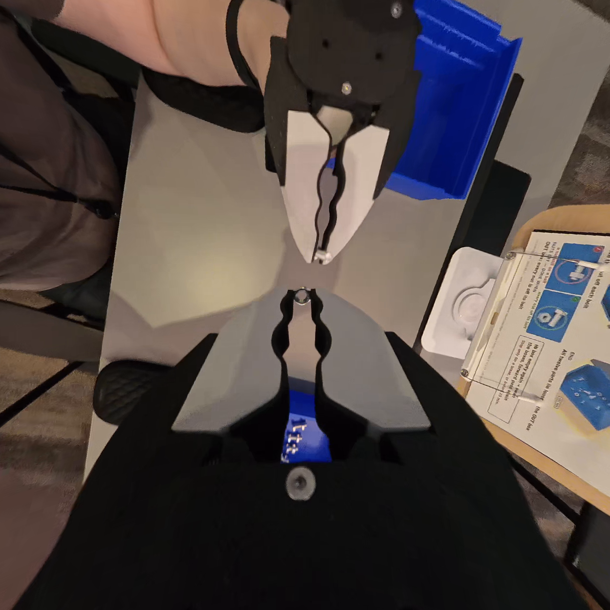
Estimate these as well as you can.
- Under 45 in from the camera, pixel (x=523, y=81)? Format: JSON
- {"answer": true}
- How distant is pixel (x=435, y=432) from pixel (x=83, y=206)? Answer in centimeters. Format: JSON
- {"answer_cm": 54.7}
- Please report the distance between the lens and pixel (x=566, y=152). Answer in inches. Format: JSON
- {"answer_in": 19.6}
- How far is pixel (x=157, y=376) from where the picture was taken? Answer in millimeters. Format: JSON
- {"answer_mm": 450}
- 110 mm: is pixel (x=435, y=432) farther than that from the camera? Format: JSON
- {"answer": false}
